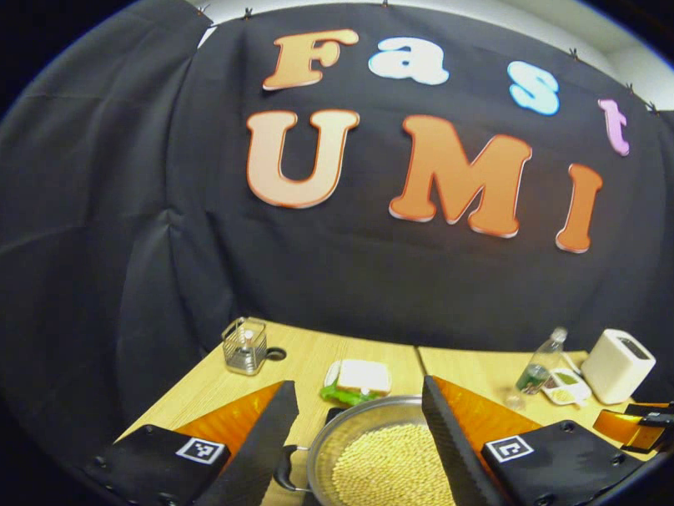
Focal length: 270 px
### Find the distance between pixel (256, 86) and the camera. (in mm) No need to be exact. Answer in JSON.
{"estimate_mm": 622}

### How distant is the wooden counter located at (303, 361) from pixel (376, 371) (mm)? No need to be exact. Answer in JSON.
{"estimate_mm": 178}

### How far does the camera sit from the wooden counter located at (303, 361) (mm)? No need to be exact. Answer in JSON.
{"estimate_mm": 584}

